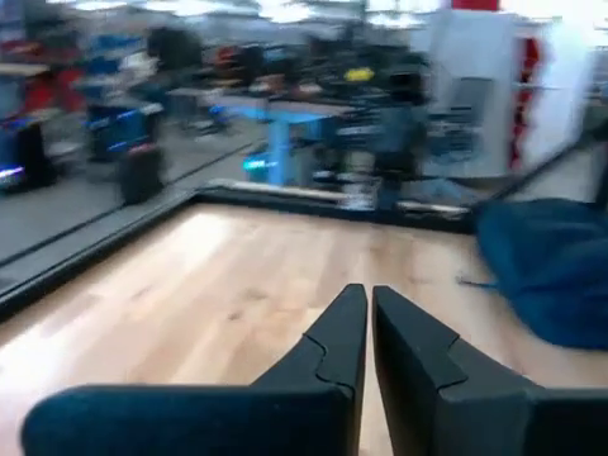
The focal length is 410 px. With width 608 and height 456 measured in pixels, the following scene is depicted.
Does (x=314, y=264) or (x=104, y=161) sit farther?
(x=104, y=161)

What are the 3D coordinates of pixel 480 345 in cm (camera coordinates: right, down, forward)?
(18.6, 12.3, 41.6)

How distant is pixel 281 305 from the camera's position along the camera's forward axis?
0.479 m

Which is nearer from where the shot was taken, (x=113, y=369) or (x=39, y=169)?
(x=113, y=369)

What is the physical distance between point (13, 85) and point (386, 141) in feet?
12.761

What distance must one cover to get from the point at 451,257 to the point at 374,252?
0.403 feet

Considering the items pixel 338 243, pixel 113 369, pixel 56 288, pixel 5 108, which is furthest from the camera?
pixel 5 108

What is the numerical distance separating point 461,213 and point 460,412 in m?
0.774

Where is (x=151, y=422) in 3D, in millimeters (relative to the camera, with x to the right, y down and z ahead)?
(-13, 16, 35)

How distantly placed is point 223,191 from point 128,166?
8.809ft

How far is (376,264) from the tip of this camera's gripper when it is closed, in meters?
0.501

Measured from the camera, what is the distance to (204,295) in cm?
49.4

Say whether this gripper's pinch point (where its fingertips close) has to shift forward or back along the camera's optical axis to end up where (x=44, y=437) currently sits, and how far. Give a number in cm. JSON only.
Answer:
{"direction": "back", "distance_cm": 7.2}

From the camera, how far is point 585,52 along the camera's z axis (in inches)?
136.66

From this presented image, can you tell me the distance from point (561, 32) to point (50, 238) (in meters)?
4.351

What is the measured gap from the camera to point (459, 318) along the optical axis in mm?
464

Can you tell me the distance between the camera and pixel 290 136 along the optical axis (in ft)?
8.378

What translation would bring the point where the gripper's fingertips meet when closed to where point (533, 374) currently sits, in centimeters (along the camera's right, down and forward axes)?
(20.3, 12.0, 26.7)

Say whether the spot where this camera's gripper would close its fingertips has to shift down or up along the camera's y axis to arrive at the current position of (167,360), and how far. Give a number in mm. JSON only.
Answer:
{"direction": "down", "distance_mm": 100}

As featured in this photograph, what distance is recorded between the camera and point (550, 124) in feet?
12.200

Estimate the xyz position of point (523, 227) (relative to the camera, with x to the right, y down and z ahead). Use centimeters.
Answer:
(29.1, -0.1, 52.1)

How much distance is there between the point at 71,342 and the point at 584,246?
1.797ft

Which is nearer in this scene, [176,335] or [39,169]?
[176,335]

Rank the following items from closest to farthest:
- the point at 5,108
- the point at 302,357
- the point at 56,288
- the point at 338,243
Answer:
1. the point at 302,357
2. the point at 56,288
3. the point at 338,243
4. the point at 5,108

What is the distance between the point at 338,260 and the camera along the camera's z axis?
23.96 inches

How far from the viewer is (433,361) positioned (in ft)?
0.210

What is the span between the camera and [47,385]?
0.345 metres
